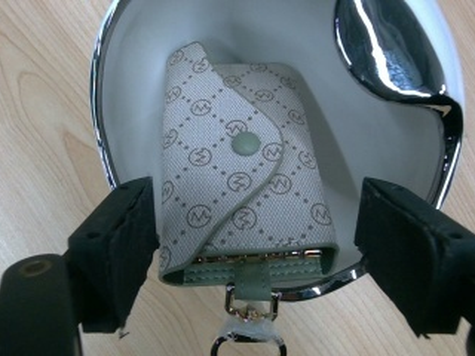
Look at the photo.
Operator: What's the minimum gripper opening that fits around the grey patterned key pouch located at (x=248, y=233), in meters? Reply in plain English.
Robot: Approximately 0.058 m.
